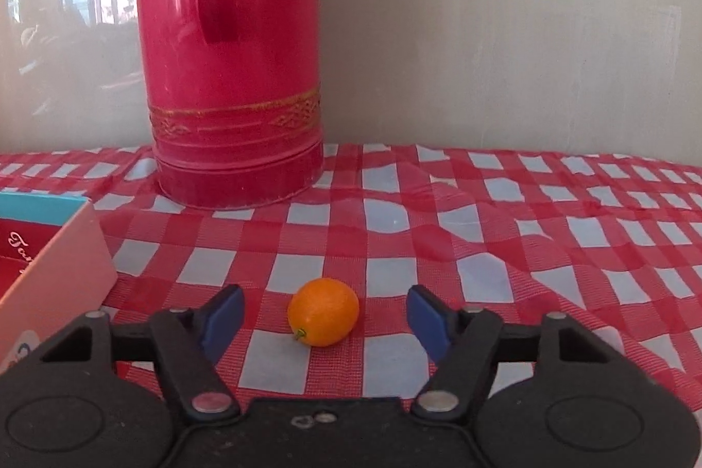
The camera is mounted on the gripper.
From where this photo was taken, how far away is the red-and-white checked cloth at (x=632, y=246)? About 22.8 cm from the camera.
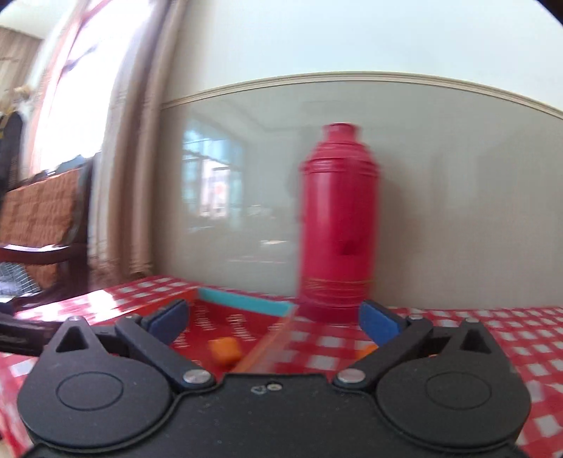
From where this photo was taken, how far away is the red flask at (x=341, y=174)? About 41.3 cm from the camera.
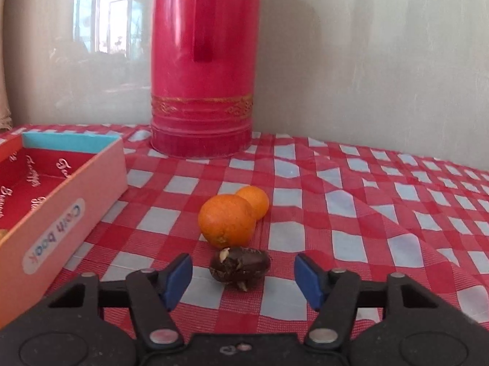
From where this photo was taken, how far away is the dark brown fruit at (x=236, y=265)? About 15.6 cm from the camera.
